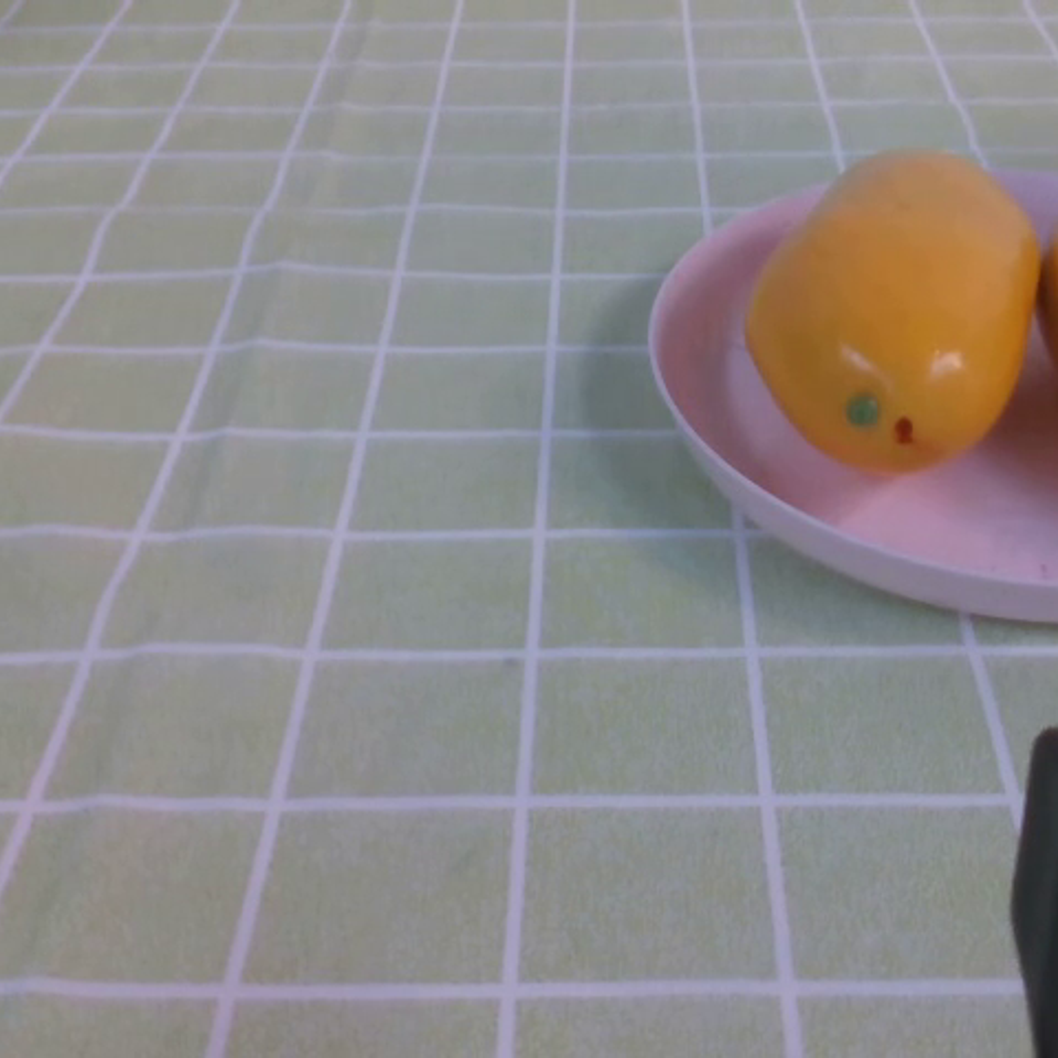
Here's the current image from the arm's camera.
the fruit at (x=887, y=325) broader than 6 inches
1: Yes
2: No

2: No

